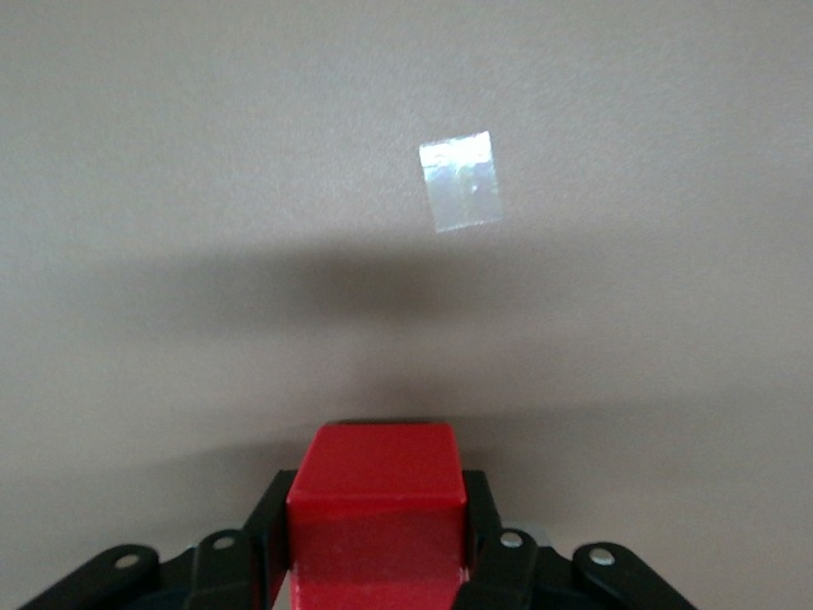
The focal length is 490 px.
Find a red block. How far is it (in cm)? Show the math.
Location: (376, 498)
Endpoints: (287, 516), (464, 516)
Apparent size = 464 - 287 = 177 px
Actual size ~ 4.6 cm
Depth = focal length * actual size / apparent size = 490 * 4.6 / 177 = 12.7 cm
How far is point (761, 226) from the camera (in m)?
0.169
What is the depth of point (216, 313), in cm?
16.8
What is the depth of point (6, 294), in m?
0.165
